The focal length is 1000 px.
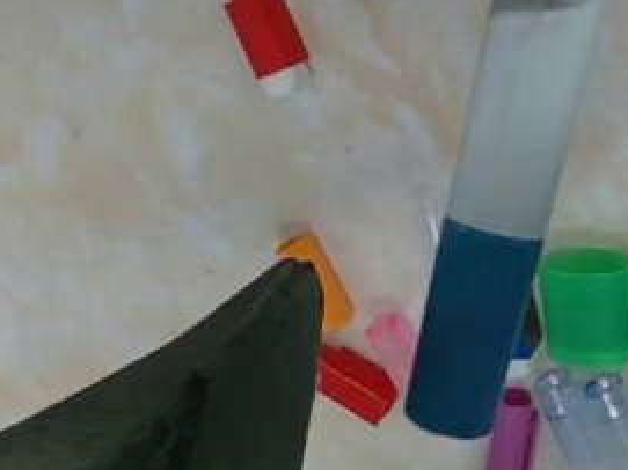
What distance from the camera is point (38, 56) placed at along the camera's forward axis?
0.342 m

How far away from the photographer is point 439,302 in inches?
5.00

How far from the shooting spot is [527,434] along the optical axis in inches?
11.81

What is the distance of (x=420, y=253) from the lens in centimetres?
30.0

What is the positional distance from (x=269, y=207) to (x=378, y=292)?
43 millimetres

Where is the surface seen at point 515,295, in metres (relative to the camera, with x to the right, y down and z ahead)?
(0.025, 0.008, 0.123)

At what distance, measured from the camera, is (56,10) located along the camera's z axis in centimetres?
33.1

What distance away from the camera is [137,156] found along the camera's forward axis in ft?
1.112

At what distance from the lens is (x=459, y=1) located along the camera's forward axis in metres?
0.262

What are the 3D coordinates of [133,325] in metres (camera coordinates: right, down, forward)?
(-0.060, 0.031, 0.371)

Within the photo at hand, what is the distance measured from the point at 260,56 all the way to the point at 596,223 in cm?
10.5

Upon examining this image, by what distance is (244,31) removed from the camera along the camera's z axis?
0.938 ft

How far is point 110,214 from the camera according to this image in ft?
1.165

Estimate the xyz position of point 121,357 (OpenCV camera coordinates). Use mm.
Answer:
(-66, 43, 380)

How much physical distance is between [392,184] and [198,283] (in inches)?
3.37
